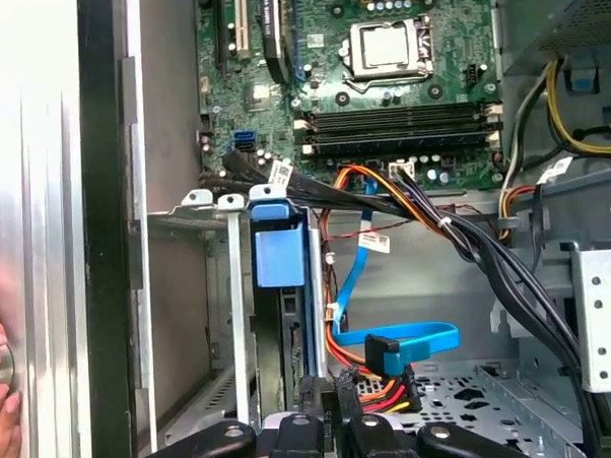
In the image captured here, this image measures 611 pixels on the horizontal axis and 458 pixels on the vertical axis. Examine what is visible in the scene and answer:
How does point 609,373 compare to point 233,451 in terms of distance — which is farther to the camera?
point 609,373

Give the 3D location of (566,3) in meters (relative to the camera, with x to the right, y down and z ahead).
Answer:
(0.156, -0.134, 0.241)

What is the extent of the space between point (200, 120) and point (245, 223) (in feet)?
0.555

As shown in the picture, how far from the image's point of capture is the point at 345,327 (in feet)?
1.017

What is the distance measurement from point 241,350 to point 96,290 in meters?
0.070

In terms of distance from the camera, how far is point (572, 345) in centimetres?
20.2

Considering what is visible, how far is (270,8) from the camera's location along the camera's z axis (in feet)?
0.883

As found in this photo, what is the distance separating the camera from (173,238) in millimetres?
273

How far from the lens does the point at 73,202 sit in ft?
1.192

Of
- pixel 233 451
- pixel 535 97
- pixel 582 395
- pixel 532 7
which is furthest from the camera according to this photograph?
pixel 535 97

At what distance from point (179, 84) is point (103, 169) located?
0.146 meters

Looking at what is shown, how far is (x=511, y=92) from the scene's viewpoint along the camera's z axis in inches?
13.03

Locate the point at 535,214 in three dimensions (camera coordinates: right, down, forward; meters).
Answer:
(0.145, -0.009, 0.253)

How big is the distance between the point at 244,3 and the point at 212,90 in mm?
75

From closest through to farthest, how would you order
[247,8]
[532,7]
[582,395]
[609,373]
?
1. [609,373]
2. [582,395]
3. [532,7]
4. [247,8]

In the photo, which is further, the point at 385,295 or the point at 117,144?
the point at 385,295

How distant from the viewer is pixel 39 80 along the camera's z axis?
0.372 m

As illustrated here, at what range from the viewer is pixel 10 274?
1.193ft

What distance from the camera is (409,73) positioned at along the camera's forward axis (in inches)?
12.75

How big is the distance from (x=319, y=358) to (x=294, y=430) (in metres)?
0.085

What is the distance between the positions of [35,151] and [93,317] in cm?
27.3

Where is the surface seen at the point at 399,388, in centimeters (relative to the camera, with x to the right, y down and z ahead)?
(4.1, 7.0, 17.6)

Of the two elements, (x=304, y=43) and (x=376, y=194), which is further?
(x=304, y=43)
